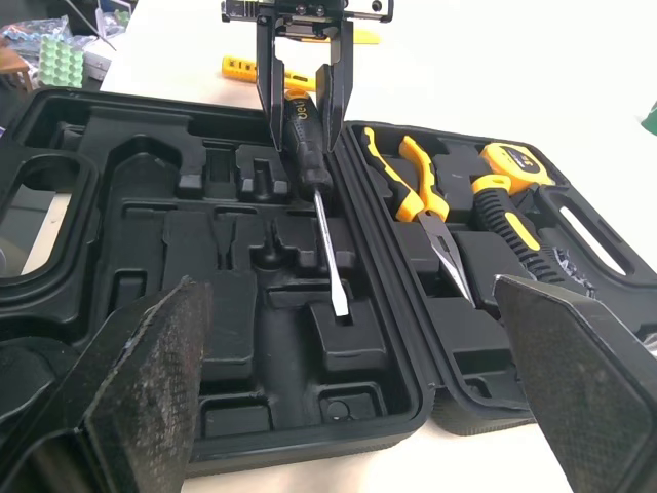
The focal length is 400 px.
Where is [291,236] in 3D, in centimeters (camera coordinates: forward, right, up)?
(21.8, -2.2, 0.5)

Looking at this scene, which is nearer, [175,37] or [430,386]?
[430,386]

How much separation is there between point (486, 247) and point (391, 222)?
0.061 metres

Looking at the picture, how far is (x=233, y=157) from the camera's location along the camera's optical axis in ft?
0.897

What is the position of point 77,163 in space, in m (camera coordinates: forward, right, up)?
(0.217, -0.138, 0.044)

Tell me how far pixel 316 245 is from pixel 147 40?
335 mm

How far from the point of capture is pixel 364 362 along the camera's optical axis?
177 millimetres

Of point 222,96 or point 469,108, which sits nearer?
point 222,96

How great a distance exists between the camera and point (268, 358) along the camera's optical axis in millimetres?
174

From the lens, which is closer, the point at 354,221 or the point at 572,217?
the point at 354,221

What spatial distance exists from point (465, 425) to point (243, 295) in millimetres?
112

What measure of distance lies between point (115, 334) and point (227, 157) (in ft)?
0.740

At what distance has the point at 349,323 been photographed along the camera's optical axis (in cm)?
19.0

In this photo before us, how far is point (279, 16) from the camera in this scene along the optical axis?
22.2 centimetres

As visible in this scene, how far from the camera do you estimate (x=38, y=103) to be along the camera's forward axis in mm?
245

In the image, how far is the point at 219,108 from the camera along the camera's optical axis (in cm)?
28.1

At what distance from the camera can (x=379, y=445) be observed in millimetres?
155

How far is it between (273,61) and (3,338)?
186 mm

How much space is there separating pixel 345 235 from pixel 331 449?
0.118 metres

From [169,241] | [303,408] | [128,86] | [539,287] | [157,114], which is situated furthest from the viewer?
[128,86]

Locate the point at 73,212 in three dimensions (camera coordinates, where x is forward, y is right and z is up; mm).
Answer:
(190, -123, 16)

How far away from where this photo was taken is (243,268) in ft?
0.650

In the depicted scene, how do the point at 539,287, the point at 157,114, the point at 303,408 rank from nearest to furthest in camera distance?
the point at 539,287, the point at 303,408, the point at 157,114
